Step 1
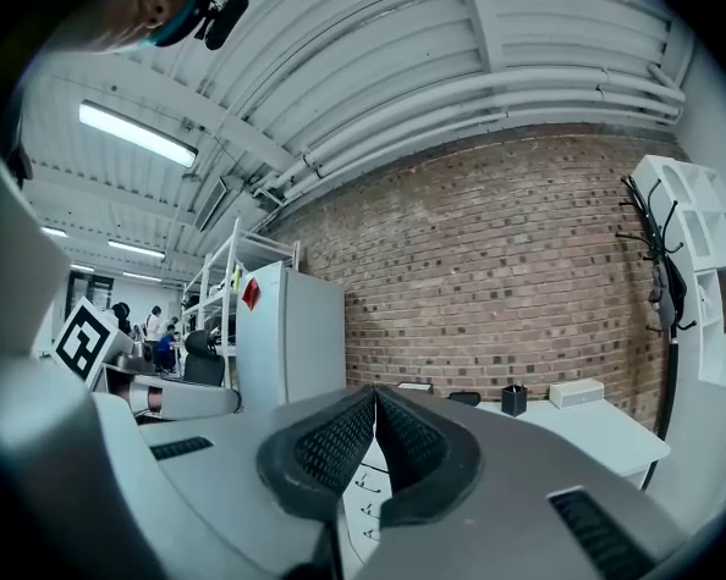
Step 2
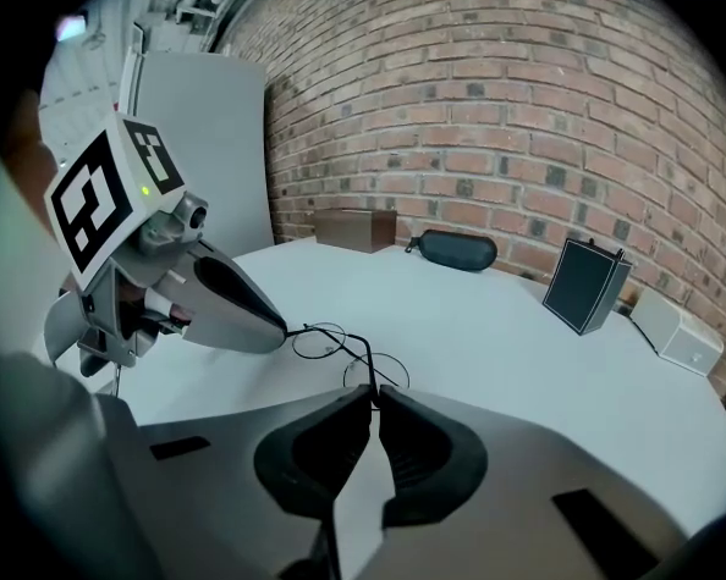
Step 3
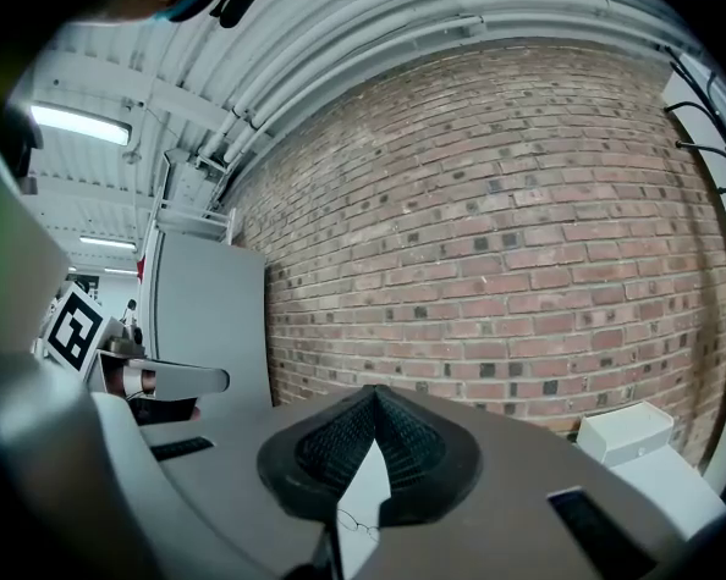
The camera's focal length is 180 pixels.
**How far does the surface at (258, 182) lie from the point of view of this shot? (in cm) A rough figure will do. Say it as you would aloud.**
One hundred twenty-five centimetres.

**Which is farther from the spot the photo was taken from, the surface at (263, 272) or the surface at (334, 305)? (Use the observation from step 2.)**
The surface at (263, 272).

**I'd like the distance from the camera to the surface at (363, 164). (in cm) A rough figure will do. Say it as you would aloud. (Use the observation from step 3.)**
Sixty-nine centimetres.

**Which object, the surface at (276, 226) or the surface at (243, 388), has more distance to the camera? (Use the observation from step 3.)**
The surface at (276, 226).

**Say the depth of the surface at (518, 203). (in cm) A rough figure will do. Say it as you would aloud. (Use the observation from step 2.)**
Twenty-nine centimetres.

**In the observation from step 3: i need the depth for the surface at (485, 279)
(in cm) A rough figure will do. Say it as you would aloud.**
Forty-four centimetres.

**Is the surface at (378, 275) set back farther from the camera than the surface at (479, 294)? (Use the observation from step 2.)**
Yep.

